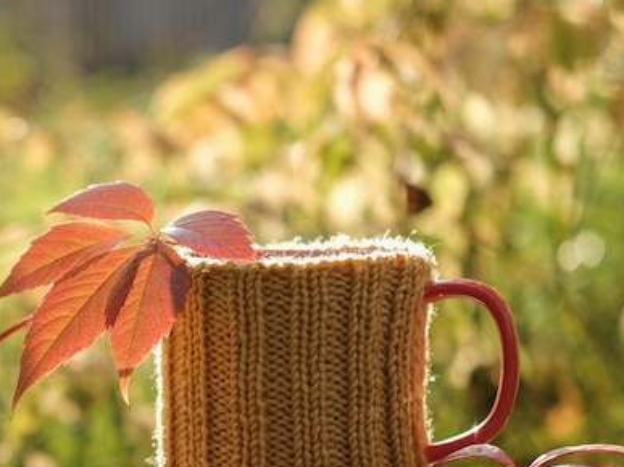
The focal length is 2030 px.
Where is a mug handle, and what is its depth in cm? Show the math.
Pixel: (507, 363)
Endpoints: (479, 282), (482, 443)
Span in the image = sqrt((482 - 479)^2 + (443 - 282)^2) = 161 px
Actual span ≈ 5.5 cm
Depth = focal length * actual span / span in the image = 2030 * 5.5 / 161 = 69.3 cm
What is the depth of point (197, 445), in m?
0.69
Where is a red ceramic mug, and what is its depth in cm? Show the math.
Pixel: (312, 385)
Endpoints: (160, 462), (495, 292)
Span in the image = sqrt((495 - 160)^2 + (462 - 292)^2) = 376 px
Actual span ≈ 12.6 cm
Depth = focal length * actual span / span in the image = 2030 * 12.6 / 376 = 68.0 cm
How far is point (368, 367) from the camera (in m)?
0.68
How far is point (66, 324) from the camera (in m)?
0.65
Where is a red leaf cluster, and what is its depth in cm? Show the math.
Pixel: (113, 279)
Endpoints: (23, 350), (220, 211)
Span in the image = sqrt((220 - 23)^2 + (350 - 211)^2) = 241 px
Actual span ≈ 7.7 cm
Depth = focal length * actual span / span in the image = 2030 * 7.7 / 241 = 64.9 cm
